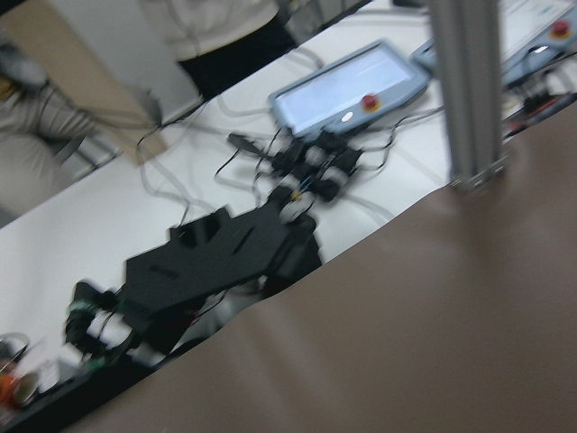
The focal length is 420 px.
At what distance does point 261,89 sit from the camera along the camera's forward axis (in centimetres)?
110.7

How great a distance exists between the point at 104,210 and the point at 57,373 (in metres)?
0.422

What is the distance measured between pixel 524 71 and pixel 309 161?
41.3 cm

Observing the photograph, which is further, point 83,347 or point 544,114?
point 544,114

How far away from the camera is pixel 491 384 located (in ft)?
1.304

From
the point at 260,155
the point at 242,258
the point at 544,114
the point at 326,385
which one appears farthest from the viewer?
the point at 260,155

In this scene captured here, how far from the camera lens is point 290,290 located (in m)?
0.550

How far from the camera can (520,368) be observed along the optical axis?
0.399 meters

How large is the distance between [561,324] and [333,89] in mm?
661

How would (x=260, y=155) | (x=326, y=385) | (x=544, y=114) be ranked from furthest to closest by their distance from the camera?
(x=260, y=155), (x=544, y=114), (x=326, y=385)

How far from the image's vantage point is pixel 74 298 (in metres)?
0.584

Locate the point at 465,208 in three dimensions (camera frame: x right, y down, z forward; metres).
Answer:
(0.233, -0.013, 0.553)

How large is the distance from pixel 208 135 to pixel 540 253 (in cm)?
78.1

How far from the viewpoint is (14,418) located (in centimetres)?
50.8

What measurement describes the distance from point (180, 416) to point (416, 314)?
0.289 m

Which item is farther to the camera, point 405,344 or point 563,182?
point 563,182

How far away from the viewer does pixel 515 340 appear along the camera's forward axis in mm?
419

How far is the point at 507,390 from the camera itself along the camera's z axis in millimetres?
390

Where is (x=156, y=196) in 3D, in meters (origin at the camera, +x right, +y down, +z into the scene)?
(-0.298, -0.051, 0.945)

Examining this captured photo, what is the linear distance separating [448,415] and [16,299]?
2.814 feet

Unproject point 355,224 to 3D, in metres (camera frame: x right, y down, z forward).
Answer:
(0.110, 0.009, 0.691)

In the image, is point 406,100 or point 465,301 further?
point 406,100

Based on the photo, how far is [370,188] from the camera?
740mm
